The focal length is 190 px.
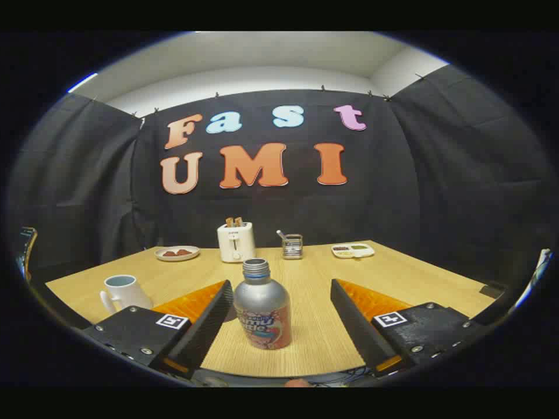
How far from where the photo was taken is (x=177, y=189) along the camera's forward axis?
0.952m

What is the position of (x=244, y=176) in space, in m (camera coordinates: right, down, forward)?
(-0.178, -0.196, 0.930)

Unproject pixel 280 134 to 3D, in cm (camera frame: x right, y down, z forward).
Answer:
(0.6, -45.1, 90.5)

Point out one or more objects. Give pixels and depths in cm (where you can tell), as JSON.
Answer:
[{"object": "upright silver bottle", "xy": [262, 306], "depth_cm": 17.6}, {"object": "divided tray", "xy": [352, 250], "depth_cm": 66.0}, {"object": "metal utensil holder", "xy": [292, 246], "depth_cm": 68.6}, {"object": "white toaster", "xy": [235, 241], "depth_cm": 66.0}, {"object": "small plate", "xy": [177, 252]}, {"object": "white mug", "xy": [122, 293]}]

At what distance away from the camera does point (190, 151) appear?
934 millimetres

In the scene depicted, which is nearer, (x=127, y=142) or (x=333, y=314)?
(x=333, y=314)

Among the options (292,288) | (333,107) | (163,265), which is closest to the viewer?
(292,288)

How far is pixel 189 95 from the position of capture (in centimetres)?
96.4

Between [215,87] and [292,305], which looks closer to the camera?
[292,305]

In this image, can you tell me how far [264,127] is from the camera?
2.976 ft

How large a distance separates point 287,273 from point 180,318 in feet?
1.666

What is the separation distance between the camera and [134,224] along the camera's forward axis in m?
0.916

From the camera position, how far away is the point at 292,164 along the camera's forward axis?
0.912m

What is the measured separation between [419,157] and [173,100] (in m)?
1.662

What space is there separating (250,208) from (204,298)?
2.751 feet

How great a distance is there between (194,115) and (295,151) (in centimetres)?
68.3

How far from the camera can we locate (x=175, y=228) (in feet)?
3.175

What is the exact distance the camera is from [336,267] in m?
0.546
